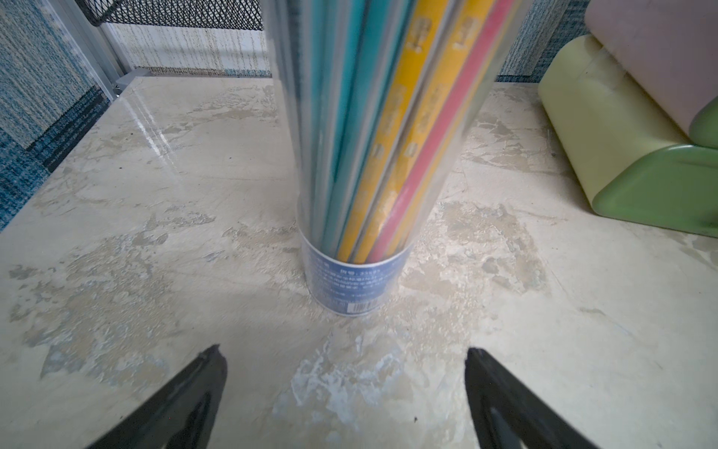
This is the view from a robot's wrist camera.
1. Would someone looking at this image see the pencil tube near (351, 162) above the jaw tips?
yes
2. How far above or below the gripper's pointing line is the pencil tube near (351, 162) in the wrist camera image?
up 6.8 centimetres
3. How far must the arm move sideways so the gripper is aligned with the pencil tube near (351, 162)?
right 0.1 centimetres
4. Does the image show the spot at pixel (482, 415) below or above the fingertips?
below
